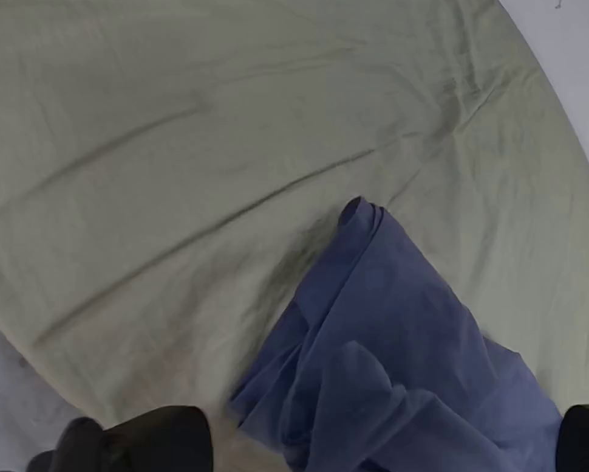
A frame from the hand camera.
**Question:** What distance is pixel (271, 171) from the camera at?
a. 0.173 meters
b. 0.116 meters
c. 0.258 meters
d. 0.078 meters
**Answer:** a

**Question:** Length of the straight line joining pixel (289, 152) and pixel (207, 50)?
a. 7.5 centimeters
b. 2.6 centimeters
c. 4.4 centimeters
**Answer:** a

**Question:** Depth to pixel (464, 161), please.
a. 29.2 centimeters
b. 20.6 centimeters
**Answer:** a

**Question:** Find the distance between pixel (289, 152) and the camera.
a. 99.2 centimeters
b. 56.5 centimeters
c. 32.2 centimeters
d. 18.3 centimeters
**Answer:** d

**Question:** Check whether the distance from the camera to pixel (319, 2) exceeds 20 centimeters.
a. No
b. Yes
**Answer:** b

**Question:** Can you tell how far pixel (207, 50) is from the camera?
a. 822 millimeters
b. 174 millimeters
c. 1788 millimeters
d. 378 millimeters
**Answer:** b

